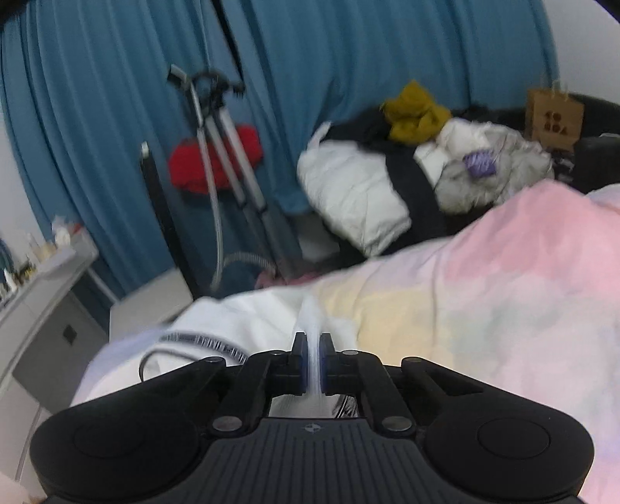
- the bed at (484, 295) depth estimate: 11 inches
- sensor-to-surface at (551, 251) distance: 10 inches
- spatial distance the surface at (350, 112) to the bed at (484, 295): 43 inches
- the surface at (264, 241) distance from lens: 49 inches
